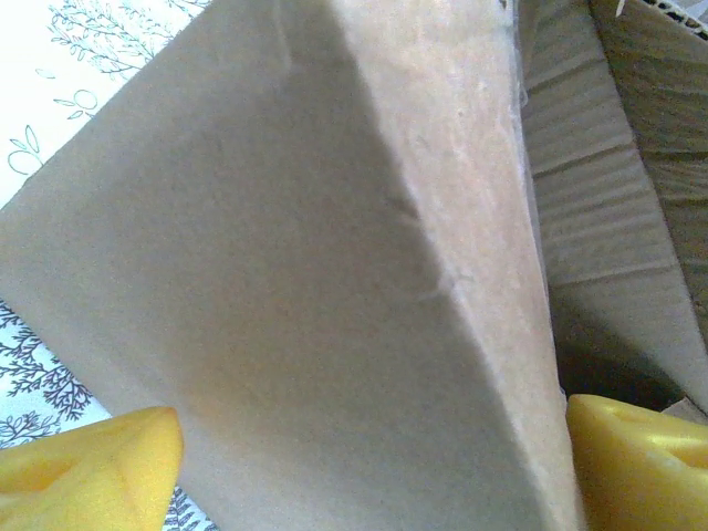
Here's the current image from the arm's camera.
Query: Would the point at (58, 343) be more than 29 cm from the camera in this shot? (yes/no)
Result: no
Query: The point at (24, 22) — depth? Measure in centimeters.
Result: approximately 16.1 cm
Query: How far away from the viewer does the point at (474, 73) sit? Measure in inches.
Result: approximately 2.5 in
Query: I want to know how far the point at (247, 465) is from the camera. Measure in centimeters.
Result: approximately 10.3 cm
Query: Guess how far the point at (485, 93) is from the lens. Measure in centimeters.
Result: approximately 6.6 cm
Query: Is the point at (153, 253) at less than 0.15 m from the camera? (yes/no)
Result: yes
